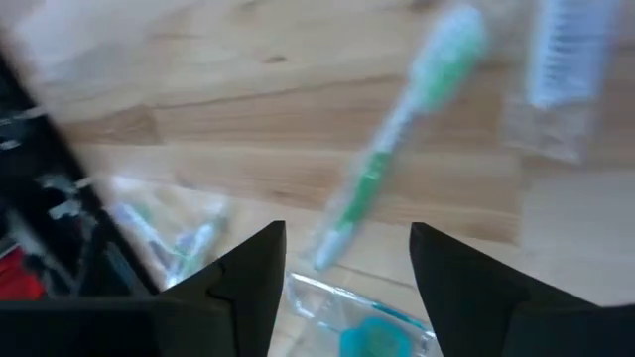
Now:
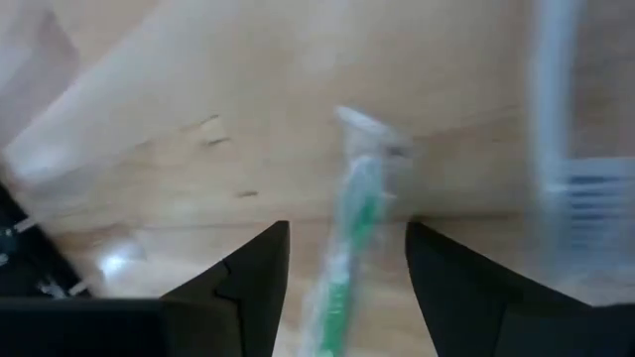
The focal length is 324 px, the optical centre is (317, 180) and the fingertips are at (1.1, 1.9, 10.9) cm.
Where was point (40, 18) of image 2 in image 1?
out of view
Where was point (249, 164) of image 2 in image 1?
[285, 25]
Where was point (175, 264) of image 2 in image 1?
[196, 145]
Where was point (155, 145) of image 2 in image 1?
[192, 10]
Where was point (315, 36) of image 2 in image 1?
out of view
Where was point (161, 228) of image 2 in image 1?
[180, 105]
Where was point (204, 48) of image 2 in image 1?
out of view
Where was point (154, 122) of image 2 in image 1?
out of view
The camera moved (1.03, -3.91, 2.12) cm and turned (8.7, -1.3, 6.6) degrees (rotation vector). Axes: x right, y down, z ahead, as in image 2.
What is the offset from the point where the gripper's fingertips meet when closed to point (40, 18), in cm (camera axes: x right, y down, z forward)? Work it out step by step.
Match in image 1: out of view, so can't triangulate
Estimated depth ≈ 16.4 cm
Right of the camera ≈ -14.2 cm
Down from the camera ≈ -8.3 cm
Offset = (right, down, depth) − fingertips = (-14.2, -8.3, 16.4) − (1.1, 1.9, 10.9) = (-15.3, -10.2, 5.5) cm
Between the fingers? no
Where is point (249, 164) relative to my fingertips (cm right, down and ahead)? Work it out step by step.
Match in image 1: (285, 25)
Lens distortion: small
With the camera's turn undone = (285, 25) rotated by (-8.7, 1.3, -6.6) degrees = (280, 86)
Disparity in y = 86 − 164 = -78 px
Pixels from centre = 86 − 180 = -94 px
Depth = (focal length × move down − pixels from centre × move ahead) / disparity = (324 × (-3.91) − (-94) × 2.12) / (-78) = (-1266.84 − (-199.28)) / (-78) = -1067.56 / (-78) = 13.7 cm
Right of the camera = (x − centre x) × depth / focal length = (249 − 317) × 13.7 / 324 = -2.9 cm
Down from the camera = (y − centre y) × depth / focal length = (164 − 180) × 13.7 / 324 = -0.7 cm
Offset = (right, down, depth) − fingertips = (-2.9, -0.7, 13.7) − (1.1, 1.9, 10.9) = (-4.0, -2.6, 2.8) cm
Between the fingers? no
